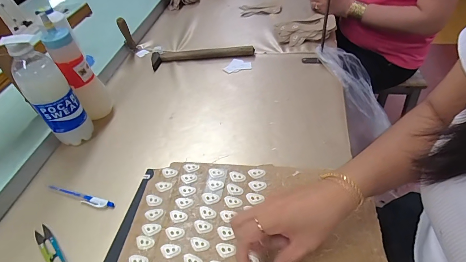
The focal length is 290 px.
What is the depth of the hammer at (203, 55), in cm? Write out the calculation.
Edge pixels: (151, 62), (252, 45)
Real span across the view ≈ 25.7 cm
Span in the image = √((252 - 151)² + (62 - 45)²) = 102 px
Depth = focal length · real span / span in the image = 290 · 25.7 / 102 = 73.1 cm
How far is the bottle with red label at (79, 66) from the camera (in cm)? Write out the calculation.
Edge pixels: (43, 12), (104, 117)
Real span across the view ≈ 22.2 cm
Span in the image = √((104 - 43)² + (117 - 12)²) = 121 px
Depth = focal length · real span / span in the image = 290 · 22.2 / 121 = 53.2 cm
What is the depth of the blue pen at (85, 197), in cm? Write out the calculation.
Edge pixels: (49, 188), (115, 206)
Real span across the view ≈ 10.8 cm
Span in the image = √((115 - 49)² + (206 - 188)²) = 68 px
Depth = focal length · real span / span in the image = 290 · 10.8 / 68 = 46.1 cm
